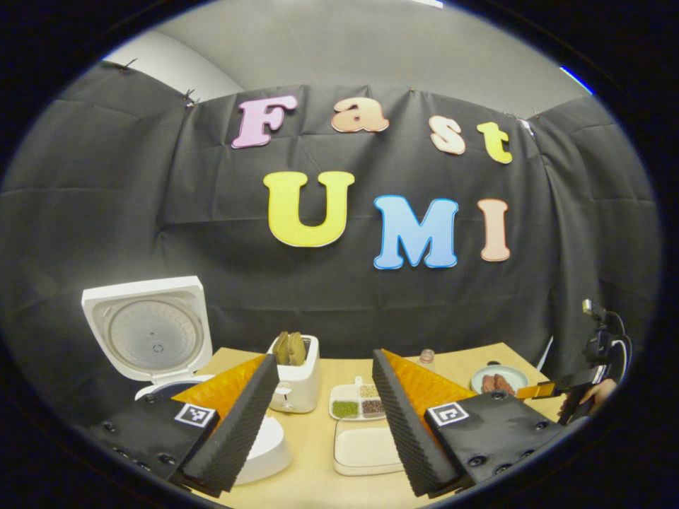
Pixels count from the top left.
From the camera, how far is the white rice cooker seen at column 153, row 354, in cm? Estimated at 31.6cm.
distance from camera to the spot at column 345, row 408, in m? Its depth is about 0.494m.
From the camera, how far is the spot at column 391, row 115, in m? Somewhere near 0.825m.
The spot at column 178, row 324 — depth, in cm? The depth is 35.9cm.
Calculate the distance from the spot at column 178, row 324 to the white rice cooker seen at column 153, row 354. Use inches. I'd say 4.6in.
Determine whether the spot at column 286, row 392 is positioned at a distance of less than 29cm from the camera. No.
